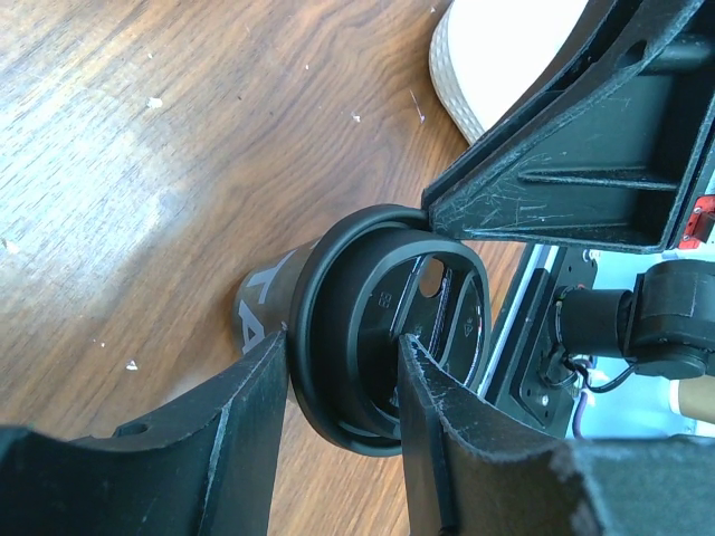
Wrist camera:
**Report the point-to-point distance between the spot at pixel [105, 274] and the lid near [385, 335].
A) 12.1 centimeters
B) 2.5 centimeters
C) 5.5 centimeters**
A

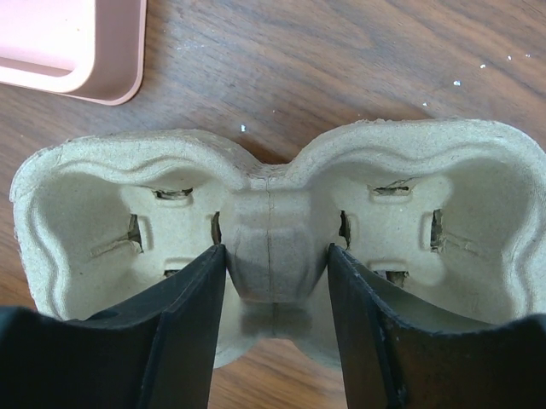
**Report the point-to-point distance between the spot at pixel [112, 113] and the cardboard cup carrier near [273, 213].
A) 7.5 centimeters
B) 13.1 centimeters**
B

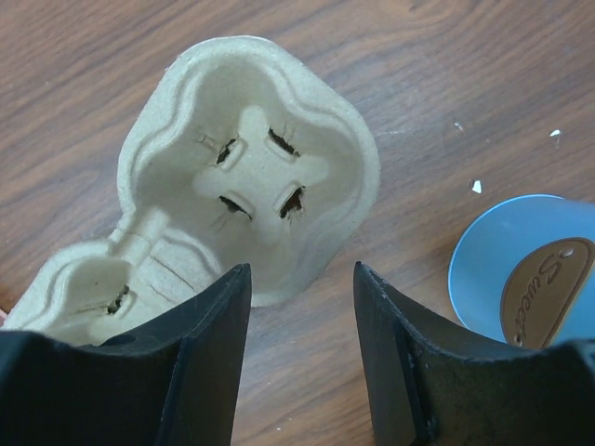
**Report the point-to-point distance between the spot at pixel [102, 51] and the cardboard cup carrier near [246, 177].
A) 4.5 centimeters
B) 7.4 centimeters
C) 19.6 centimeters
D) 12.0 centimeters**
D

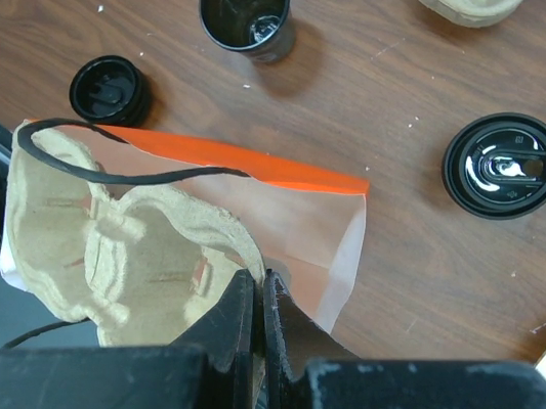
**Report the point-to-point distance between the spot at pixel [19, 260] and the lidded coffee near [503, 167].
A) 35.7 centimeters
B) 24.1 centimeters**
A

